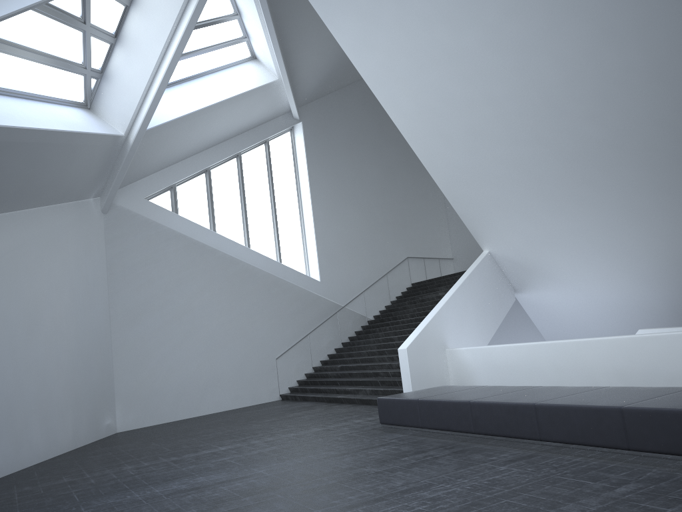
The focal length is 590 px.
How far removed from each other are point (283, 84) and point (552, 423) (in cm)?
1481

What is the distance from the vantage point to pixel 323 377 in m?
18.3

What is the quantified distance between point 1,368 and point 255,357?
8492 millimetres

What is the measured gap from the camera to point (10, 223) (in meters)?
11.3

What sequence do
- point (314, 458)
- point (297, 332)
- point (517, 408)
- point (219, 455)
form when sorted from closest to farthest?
point (517, 408) < point (314, 458) < point (219, 455) < point (297, 332)

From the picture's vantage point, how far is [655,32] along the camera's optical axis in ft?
27.7

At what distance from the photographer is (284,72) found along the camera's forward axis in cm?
1749

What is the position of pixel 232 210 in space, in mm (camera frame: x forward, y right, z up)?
(19198, -3540, 1483)

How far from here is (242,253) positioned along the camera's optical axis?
725 inches

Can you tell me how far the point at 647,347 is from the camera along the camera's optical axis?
9.81 metres

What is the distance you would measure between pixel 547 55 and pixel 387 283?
14088mm

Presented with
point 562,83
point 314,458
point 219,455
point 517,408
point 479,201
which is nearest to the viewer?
point 517,408

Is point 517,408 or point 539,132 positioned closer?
point 517,408

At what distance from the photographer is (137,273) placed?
15786 mm

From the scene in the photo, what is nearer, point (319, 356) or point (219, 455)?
point (219, 455)

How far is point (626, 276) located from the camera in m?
14.4

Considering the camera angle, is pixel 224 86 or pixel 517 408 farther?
pixel 224 86

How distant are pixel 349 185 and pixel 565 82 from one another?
510 inches

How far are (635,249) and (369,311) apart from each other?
35.2 ft

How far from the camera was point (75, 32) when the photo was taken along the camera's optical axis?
37.5ft

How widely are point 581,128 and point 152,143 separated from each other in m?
10.4

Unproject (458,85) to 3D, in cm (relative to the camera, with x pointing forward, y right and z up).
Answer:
(1198, 238, 346)

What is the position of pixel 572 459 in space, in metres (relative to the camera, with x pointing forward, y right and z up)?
(6.48, 2.54, -2.23)
